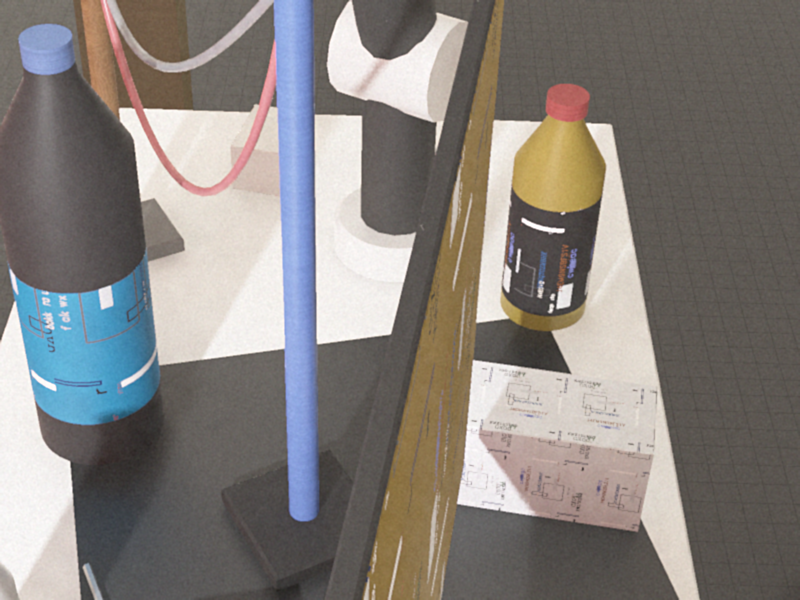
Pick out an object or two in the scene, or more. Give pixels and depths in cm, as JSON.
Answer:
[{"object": "box", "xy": [558, 445], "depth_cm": 90.7}]

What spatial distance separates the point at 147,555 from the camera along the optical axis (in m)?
0.918

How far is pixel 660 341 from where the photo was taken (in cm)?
201.3

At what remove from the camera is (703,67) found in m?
2.601

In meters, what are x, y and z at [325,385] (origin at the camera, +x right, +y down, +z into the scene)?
(-0.055, 0.063, 1.046)

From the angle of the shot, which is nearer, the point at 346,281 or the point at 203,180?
the point at 346,281

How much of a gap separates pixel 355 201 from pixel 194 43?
5.051 ft

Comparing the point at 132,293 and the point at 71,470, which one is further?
the point at 71,470

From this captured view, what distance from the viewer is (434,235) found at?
1.505 feet

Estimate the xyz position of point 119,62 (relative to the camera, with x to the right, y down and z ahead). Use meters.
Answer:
(-0.199, -0.169, 1.001)

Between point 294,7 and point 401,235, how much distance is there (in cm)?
46.0

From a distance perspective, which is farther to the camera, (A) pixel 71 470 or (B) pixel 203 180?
(B) pixel 203 180

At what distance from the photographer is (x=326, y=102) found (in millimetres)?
2471

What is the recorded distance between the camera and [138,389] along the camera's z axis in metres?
0.954

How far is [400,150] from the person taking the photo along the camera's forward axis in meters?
1.078

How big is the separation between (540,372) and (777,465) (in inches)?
38.59

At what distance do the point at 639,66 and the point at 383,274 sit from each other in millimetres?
1589

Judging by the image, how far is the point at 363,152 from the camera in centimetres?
110.3
